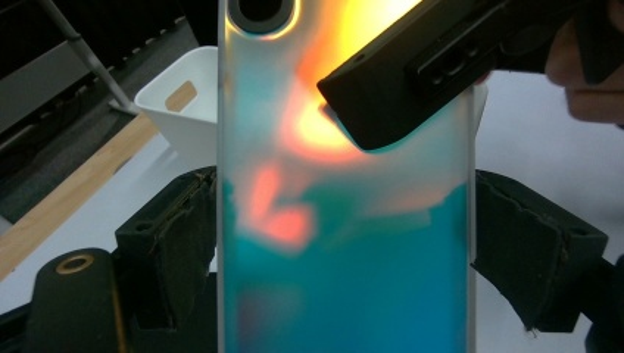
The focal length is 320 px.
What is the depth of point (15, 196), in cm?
140.8
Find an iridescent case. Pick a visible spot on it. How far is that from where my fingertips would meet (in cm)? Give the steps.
Where the fingertips would meet: pixel (339, 198), depth ≈ 11.4 cm
Iridescent case: pixel (345, 225), depth ≈ 7.9 cm
Forward = object depth - fingertip depth = 7.9 - 11.4 = -3.5 cm
Right of the fingertips ≈ -0.1 cm
Down from the fingertips ≈ 0.5 cm
Straight-line distance = √(forward² + right² + down²) = √((-3.5)² + (-0.1)² + 0.5²) = 3.5 cm
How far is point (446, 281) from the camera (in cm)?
8.0
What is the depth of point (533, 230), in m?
0.068
